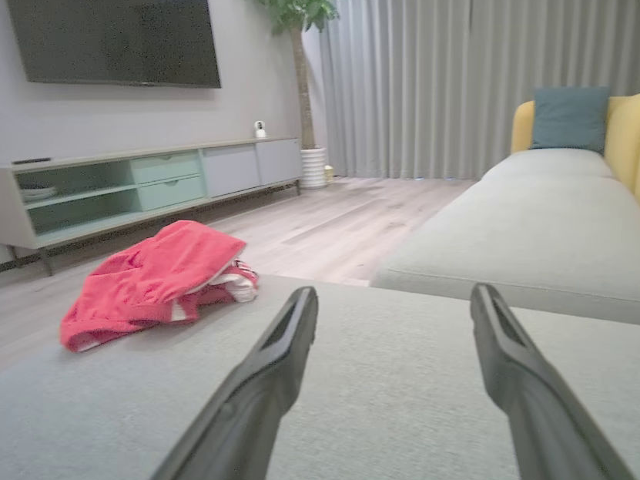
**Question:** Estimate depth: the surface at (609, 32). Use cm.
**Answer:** It's about 275.3 cm away.

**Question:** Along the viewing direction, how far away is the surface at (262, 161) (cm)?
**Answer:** Its depth is about 307.0 cm.

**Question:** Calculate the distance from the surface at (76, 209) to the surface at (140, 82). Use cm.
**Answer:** About 85.3 cm apart.

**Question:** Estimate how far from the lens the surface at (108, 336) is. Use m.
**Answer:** Roughly 0.478 m.

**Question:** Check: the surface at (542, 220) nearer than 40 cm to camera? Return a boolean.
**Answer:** False

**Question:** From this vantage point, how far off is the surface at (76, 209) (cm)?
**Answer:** Close to 224.9 cm.

